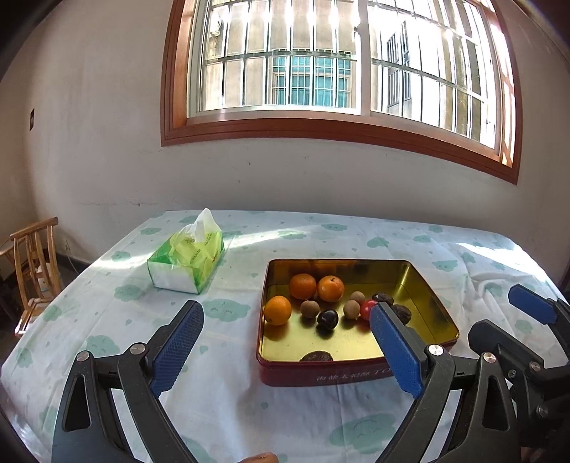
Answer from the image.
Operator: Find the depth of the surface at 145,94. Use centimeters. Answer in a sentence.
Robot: In camera coordinates, the surface at 145,94 has a depth of 60.8 cm.
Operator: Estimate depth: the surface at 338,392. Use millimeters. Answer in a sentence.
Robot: Looking through the camera, the surface at 338,392 is about 187 mm away.
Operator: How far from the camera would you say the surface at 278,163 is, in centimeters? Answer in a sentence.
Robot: The distance from the camera to the surface at 278,163 is 69.8 cm.
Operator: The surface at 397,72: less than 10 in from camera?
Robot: Nope
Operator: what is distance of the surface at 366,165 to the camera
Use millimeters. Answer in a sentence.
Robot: Looking through the camera, the surface at 366,165 is about 658 mm away.
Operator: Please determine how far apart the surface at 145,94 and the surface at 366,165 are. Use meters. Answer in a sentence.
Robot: The straight-line distance between the surface at 145,94 and the surface at 366,165 is 0.913 m.
